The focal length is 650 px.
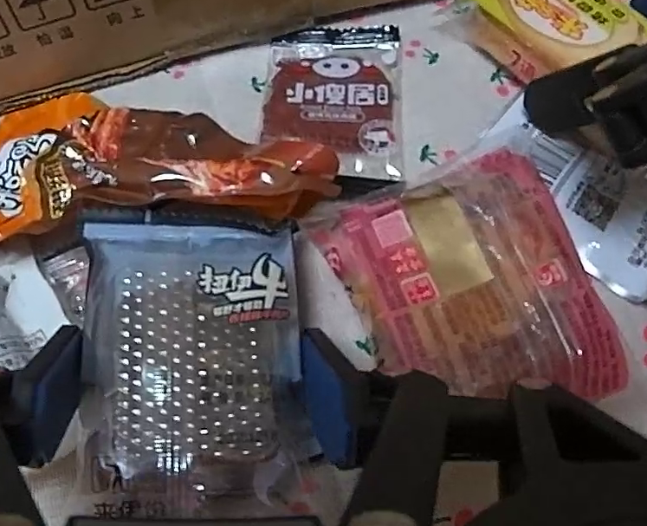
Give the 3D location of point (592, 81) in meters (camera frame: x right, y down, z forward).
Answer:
(0.075, -0.046, 0.160)

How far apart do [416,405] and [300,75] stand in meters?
0.149

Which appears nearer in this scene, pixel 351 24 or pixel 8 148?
pixel 8 148

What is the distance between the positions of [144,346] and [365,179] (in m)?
0.088

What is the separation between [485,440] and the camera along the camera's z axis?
9.8cm

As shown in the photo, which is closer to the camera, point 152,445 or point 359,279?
point 152,445

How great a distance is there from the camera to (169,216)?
163 mm

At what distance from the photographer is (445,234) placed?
16.7 cm

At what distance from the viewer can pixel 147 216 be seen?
16.2 cm

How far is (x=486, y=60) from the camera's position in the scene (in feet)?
0.735

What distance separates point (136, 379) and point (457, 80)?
150 mm

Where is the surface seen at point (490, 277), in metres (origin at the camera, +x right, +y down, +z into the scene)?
(0.043, 0.004, 0.161)

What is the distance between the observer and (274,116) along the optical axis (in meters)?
0.206

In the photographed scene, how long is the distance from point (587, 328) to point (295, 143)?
3.68 inches

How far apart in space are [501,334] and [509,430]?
0.214ft

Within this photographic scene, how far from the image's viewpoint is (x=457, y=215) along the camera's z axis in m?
0.169

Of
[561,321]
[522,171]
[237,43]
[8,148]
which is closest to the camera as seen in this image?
[561,321]

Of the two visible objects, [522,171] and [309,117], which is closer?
[522,171]

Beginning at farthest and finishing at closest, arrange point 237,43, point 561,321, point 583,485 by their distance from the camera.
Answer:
point 237,43 > point 561,321 > point 583,485

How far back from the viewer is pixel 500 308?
15.7 cm

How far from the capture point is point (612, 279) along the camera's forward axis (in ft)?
0.590

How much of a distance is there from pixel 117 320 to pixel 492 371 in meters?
0.089

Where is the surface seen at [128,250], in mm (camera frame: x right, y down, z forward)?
(-49, -3, 157)
